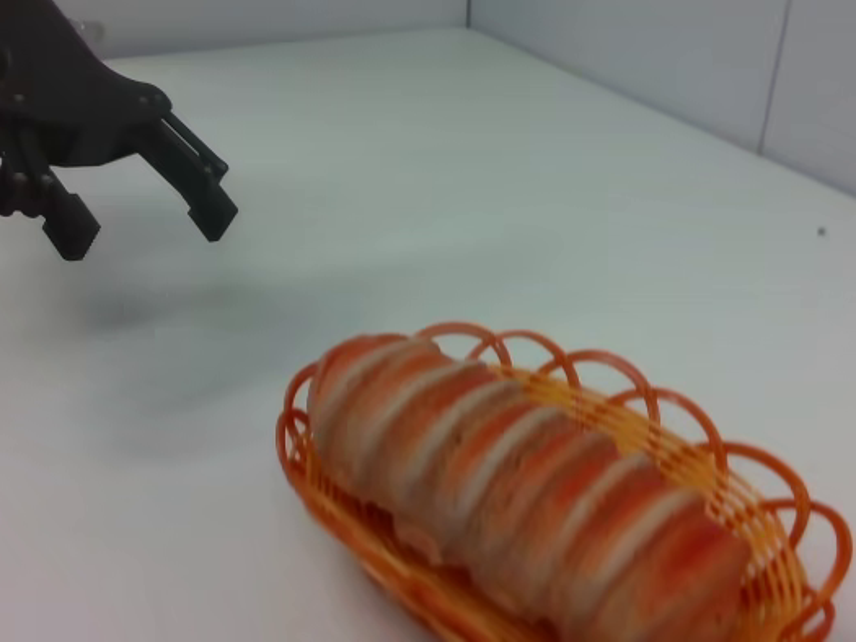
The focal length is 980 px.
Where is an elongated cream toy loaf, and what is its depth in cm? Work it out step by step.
Pixel: (568, 528)
Edge pixels: (476, 583), (571, 421)
Size in pixels = √((571 − 476)² + (583 − 421)²) = 188 px
Physical size ≈ 5.2 cm
Distance from the camera = focal length × physical size ÷ size in pixels = 980 × 5.2 ÷ 188 = 27.1 cm
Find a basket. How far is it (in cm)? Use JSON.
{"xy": [788, 608], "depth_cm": 26.2}
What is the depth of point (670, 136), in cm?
70.6
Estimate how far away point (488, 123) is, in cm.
73.1
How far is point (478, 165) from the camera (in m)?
0.65
